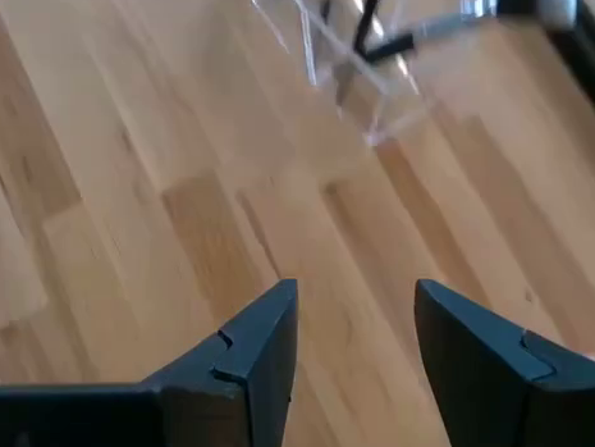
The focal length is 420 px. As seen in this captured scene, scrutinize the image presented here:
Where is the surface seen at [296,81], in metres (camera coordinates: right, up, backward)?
(0.000, 0.093, -0.275)

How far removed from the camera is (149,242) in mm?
266

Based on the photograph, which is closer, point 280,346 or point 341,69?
point 280,346

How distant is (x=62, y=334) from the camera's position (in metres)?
0.261

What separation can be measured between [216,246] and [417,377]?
144 mm

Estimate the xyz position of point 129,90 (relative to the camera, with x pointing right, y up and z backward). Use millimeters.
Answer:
(-110, 88, -283)

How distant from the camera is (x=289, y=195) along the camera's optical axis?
0.865 feet

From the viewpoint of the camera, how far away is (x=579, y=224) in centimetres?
24.7

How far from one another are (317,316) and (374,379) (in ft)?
0.161

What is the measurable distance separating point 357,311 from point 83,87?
0.755 feet

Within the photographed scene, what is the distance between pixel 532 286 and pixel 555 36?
16.3cm

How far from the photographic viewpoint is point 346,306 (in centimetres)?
25.1

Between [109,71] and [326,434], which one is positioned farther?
[109,71]

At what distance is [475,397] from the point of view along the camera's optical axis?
73 millimetres

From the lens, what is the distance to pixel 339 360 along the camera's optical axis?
246 mm

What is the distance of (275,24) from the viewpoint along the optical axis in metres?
0.282

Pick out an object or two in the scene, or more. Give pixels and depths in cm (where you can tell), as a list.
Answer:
- clear holder (342,62)
- wooden table (164,185): 27.1 cm
